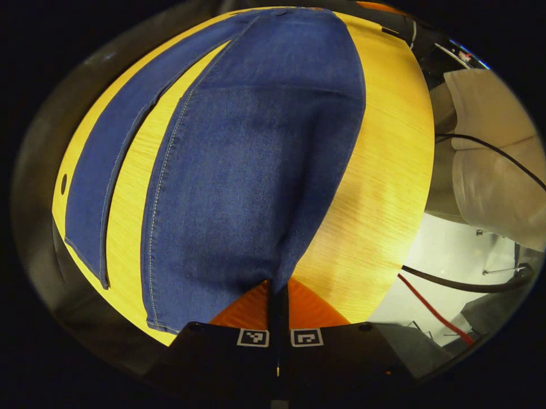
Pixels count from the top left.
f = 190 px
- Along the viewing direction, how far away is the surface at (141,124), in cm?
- 16cm
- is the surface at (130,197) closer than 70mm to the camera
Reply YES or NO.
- NO
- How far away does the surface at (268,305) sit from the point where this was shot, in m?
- 0.10m
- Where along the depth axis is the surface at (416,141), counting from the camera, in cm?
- 13cm
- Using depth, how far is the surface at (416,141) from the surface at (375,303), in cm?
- 18cm
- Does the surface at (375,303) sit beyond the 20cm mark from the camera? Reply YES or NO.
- NO
